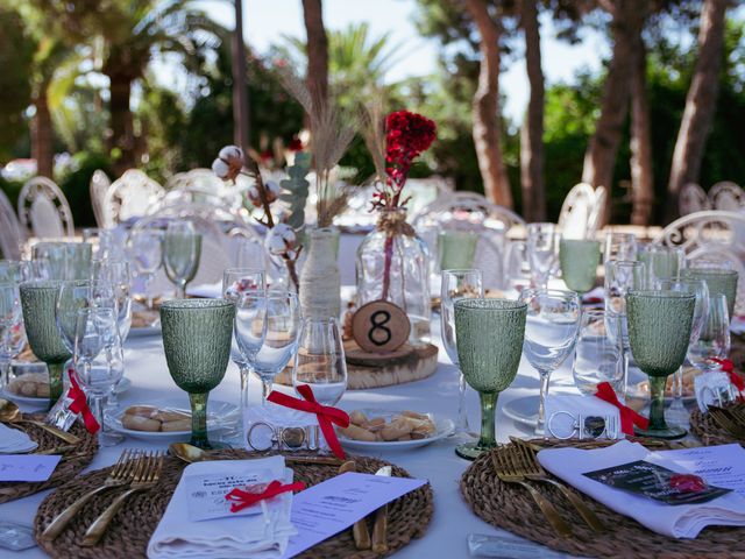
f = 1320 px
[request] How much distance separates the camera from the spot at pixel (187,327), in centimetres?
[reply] 140.8 centimetres
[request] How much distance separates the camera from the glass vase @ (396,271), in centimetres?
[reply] 194.6 centimetres
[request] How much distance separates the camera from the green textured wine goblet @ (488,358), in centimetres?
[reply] 139.6 centimetres
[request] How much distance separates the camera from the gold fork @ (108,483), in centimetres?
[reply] 127.9 centimetres
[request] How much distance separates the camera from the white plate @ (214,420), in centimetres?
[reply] 150.8 centimetres
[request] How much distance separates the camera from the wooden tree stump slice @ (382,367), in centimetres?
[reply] 171.4 centimetres
